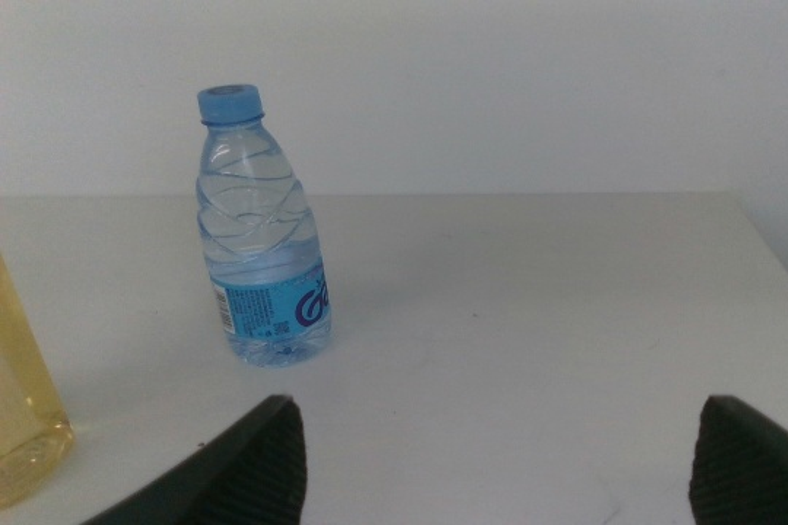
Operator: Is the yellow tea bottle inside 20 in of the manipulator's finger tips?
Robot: yep
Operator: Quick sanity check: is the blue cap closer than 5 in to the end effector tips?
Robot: nope
